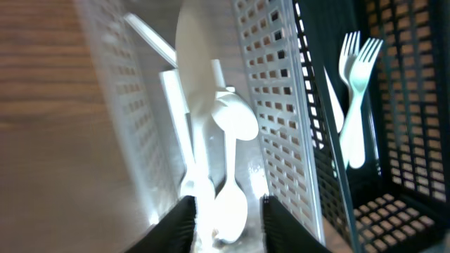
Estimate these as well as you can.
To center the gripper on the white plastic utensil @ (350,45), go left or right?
Right

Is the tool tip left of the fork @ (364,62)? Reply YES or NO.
YES

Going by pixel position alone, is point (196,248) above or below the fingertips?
Below

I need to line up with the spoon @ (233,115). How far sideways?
0.008 m right

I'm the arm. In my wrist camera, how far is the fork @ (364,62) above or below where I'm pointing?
0.028 m up

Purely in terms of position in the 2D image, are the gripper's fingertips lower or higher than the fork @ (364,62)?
Lower

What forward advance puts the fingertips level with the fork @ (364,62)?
Approx. 0.178 m

